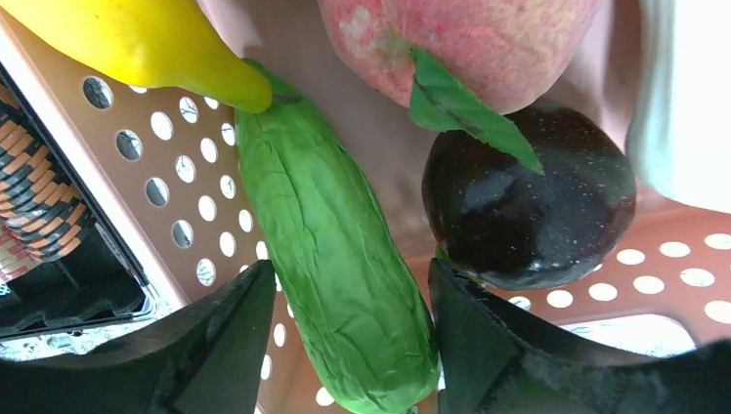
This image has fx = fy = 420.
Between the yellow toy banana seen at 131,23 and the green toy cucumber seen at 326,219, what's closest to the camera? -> Closer: the yellow toy banana
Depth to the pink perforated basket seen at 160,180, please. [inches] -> 4.8 in from the camera.
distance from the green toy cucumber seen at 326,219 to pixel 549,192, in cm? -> 6.3 cm or so.
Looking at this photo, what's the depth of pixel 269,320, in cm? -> The depth is 13.0 cm.
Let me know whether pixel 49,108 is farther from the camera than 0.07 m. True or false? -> true
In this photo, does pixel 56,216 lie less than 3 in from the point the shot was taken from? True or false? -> false
